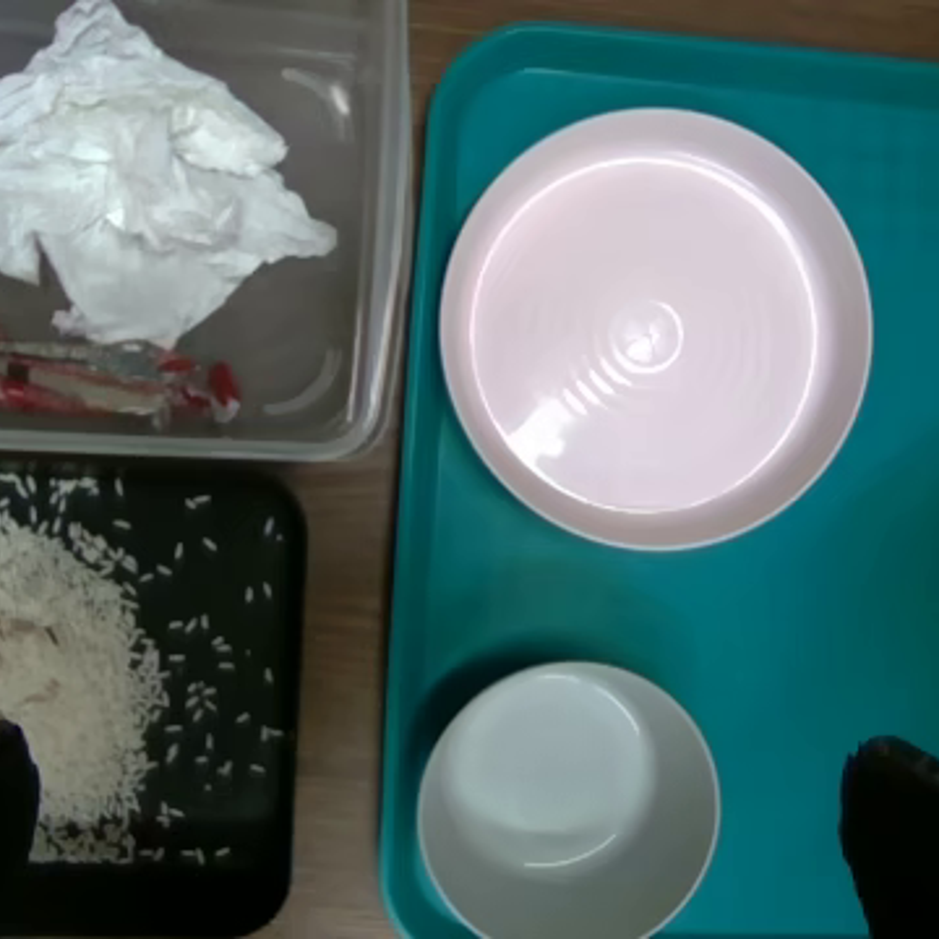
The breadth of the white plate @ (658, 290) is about 0.186 meters.
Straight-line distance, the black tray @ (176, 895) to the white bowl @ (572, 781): 0.180 meters.
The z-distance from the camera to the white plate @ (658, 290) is 0.377 meters.
